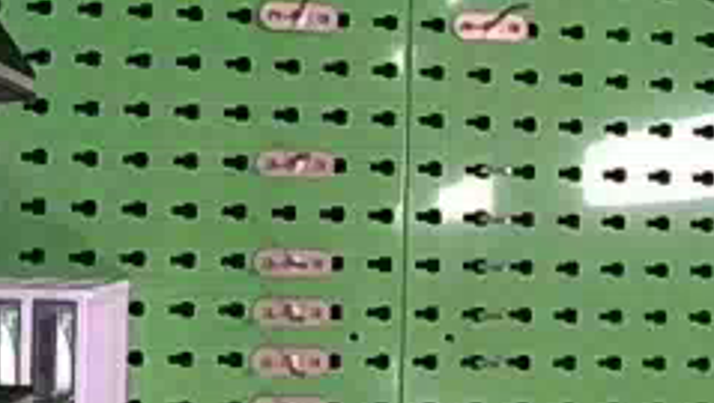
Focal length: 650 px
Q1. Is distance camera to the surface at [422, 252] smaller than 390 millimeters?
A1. no

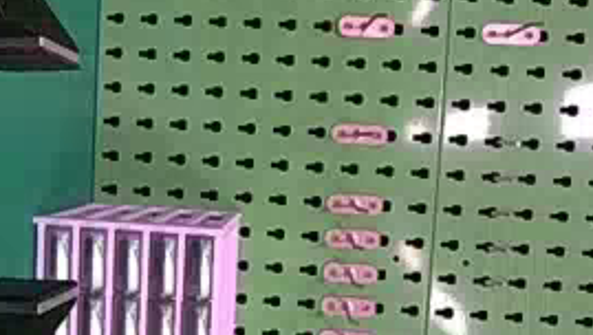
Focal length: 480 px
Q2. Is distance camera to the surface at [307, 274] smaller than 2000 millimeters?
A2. yes

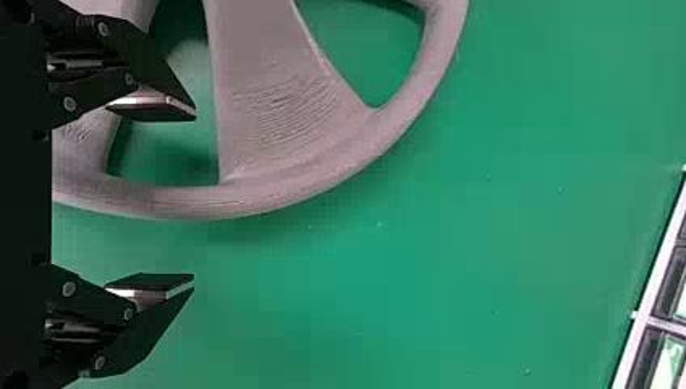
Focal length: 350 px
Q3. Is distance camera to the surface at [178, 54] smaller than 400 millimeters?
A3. yes

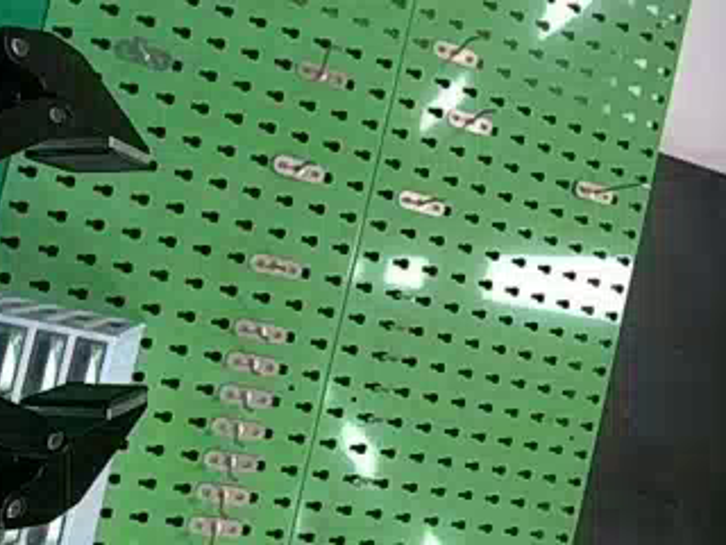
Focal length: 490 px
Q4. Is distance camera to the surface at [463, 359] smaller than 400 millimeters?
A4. no

